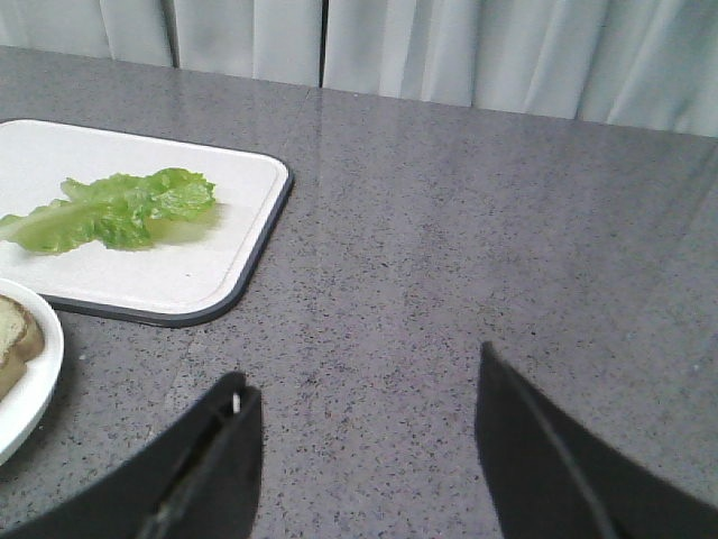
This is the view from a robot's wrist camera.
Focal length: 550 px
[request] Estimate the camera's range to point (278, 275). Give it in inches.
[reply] 17.0 inches
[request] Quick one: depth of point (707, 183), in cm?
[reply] 62.0 centimetres
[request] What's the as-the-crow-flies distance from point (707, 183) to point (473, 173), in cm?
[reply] 26.7 centimetres
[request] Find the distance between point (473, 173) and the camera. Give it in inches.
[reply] 23.2 inches
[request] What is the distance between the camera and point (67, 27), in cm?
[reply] 72.6 centimetres
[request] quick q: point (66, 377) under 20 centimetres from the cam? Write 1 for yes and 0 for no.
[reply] 0
